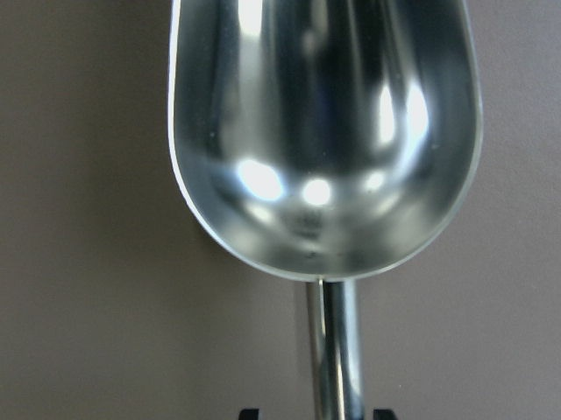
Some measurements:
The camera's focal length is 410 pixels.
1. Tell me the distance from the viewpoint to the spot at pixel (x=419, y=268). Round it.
It's 18 cm away.
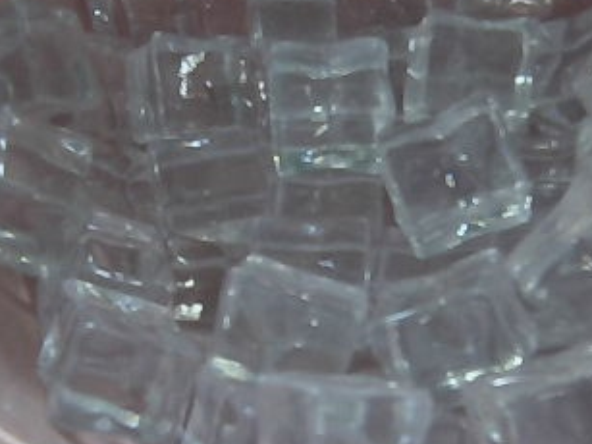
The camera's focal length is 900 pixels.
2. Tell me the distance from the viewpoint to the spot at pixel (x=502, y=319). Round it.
It's 15 cm away.
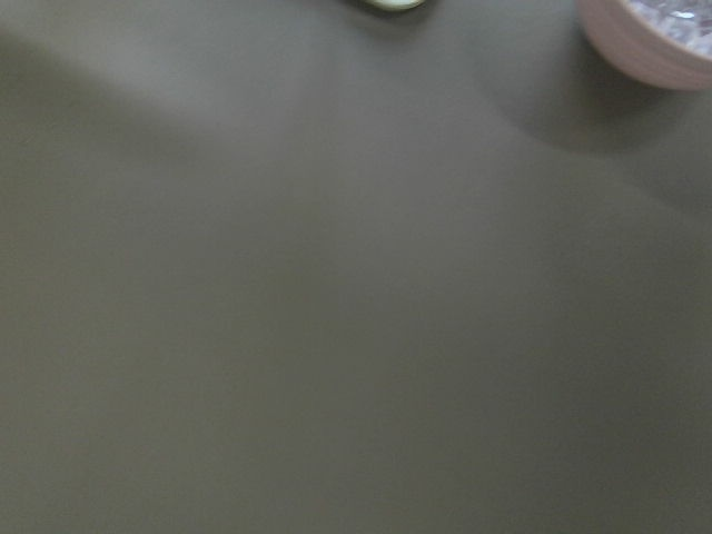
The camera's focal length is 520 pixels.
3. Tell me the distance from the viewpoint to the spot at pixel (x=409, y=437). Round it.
It's 35 cm away.
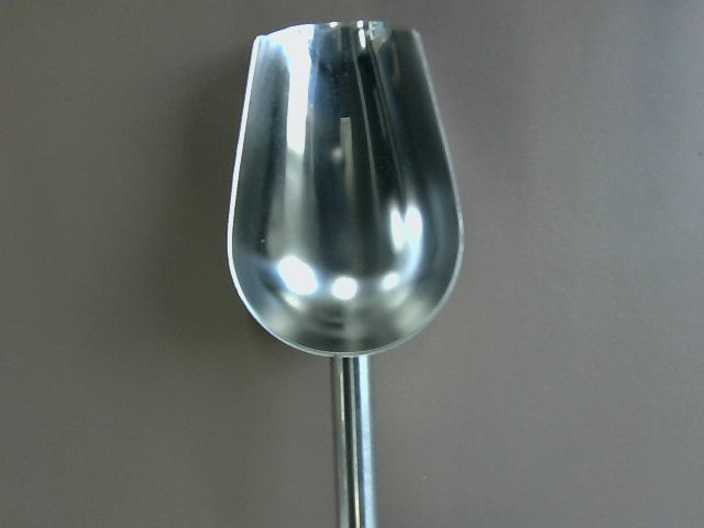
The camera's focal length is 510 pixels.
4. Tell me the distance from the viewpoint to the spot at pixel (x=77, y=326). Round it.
It's 26 cm away.
